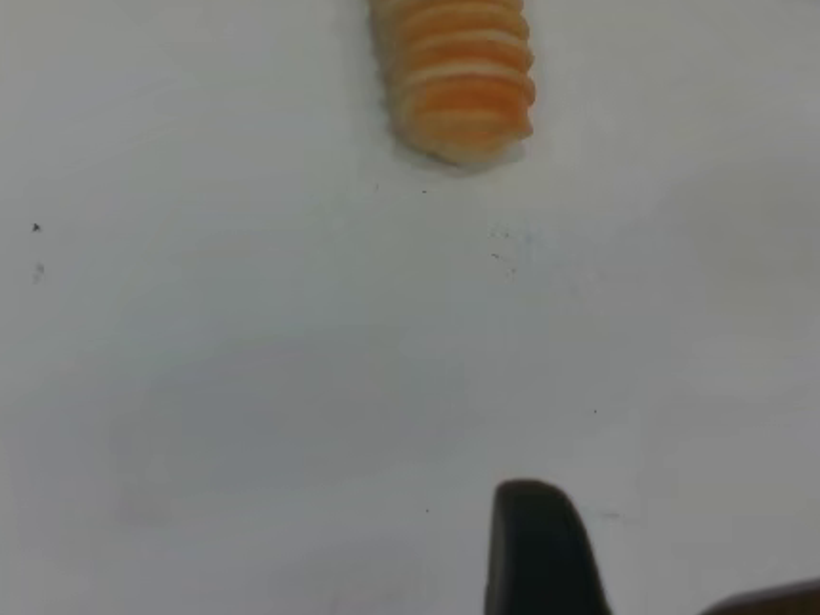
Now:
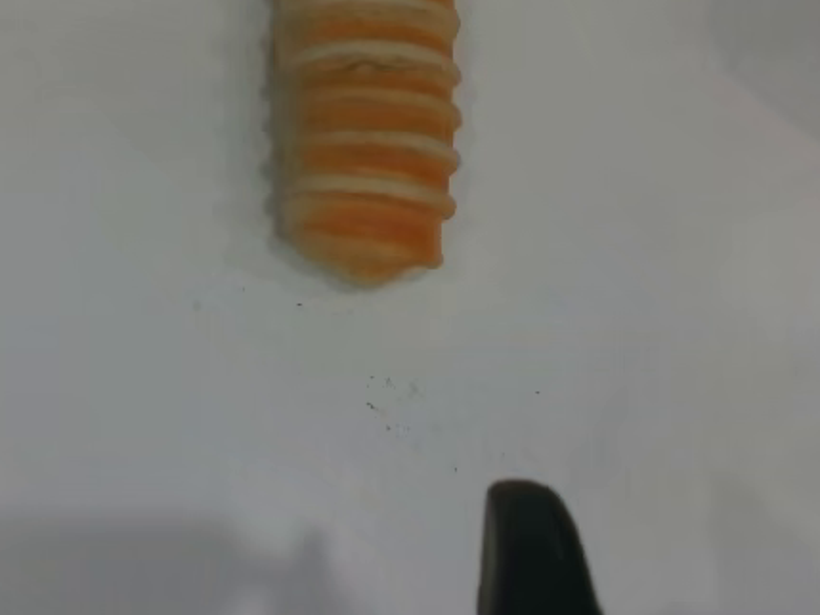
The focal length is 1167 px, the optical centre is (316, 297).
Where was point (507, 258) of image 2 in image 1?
[590, 133]
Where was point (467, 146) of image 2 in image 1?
[541, 62]
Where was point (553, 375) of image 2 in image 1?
[647, 210]
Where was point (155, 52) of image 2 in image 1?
[284, 39]
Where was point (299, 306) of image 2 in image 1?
[424, 190]
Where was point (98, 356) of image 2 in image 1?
[272, 243]
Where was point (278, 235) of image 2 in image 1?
[399, 146]
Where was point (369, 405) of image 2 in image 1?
[494, 250]
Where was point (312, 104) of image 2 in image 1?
[405, 28]
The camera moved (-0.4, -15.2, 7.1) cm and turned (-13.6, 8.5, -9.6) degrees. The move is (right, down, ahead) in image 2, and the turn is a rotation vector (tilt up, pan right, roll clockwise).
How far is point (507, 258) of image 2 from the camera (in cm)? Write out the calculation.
Same point in image 1: (590, 133)
Lens distortion: small
With the camera's turn undone = (590, 133) rotated by (13.6, -8.5, 9.6) degrees = (471, -119)
Disparity in y = -119 - 258 = -377 px
Pixels from centre = -119 - 297 = -416 px
Depth = (focal length * move down - pixels from centre * move ahead) / disparity = (1167 * (-15.2) - (-416) * 7.1) / (-377) = (-17738.4 - (-2953.6)) / (-377) = -14784.8 / (-377) = 39.2 cm
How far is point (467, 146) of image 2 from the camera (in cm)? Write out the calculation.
Same point in image 1: (541, 62)
Lens distortion: small
With the camera's turn undone = (541, 62) rotated by (13.6, -8.5, 9.6) degrees = (437, -207)
Disparity in y = -207 - 146 = -353 px
Pixels from centre = -207 - 297 = -504 px
Depth = (focal length * move down - pixels from centre * move ahead) / disparity = (1167 * (-15.2) - (-504) * 7.1) / (-353) = (-17738.4 - (-3578.4)) / (-353) = -14160 / (-353) = 40.1 cm
